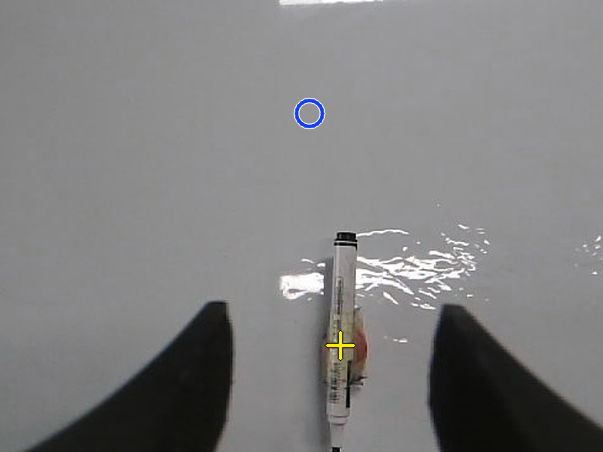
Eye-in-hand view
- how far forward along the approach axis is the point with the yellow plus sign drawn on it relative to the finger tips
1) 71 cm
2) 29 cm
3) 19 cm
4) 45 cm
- 3
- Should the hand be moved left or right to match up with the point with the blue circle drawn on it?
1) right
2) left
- 2
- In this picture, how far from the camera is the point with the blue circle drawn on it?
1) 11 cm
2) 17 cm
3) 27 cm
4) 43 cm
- 4
